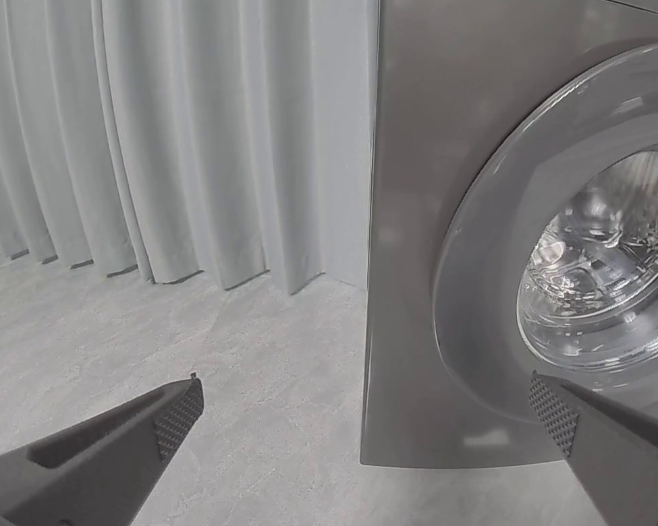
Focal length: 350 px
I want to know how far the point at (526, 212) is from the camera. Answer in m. 0.261 metres.
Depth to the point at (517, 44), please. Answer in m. 0.207 metres.
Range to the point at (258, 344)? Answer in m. 0.870 metres.
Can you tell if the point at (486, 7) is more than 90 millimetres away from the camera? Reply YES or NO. YES.
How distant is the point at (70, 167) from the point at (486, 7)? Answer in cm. 106.5 centimetres.
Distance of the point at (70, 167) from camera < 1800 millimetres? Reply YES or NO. YES.
